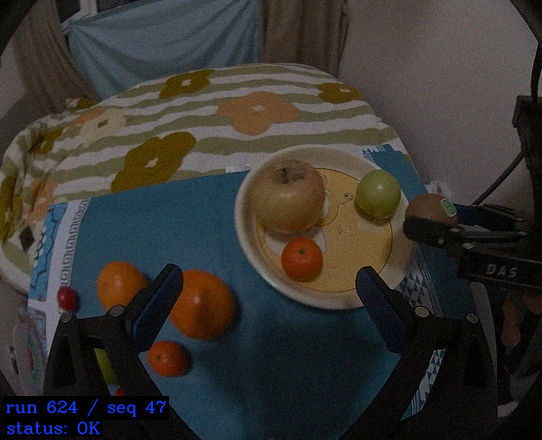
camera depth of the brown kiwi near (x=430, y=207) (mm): 136
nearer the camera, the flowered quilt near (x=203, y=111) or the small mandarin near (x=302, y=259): small mandarin
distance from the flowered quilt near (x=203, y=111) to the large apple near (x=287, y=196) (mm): 671
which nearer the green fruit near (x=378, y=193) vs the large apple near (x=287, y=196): large apple
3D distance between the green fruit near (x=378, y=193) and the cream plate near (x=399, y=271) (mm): 86
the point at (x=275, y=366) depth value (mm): 158
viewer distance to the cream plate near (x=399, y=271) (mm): 173
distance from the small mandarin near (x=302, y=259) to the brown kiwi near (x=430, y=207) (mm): 120
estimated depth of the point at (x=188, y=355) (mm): 158
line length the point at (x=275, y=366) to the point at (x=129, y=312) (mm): 146
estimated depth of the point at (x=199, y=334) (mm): 140
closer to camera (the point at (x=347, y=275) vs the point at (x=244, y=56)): point at (x=347, y=275)
